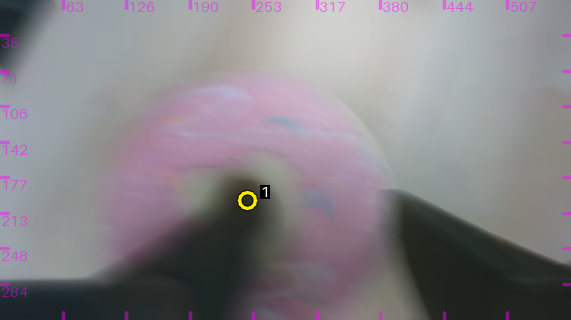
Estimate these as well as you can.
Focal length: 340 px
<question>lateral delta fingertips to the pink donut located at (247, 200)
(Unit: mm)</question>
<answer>Left: 24 mm.</answer>
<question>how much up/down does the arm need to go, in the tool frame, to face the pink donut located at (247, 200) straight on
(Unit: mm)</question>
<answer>Up: 11 mm.</answer>
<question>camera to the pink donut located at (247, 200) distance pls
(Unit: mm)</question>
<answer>95 mm.</answer>
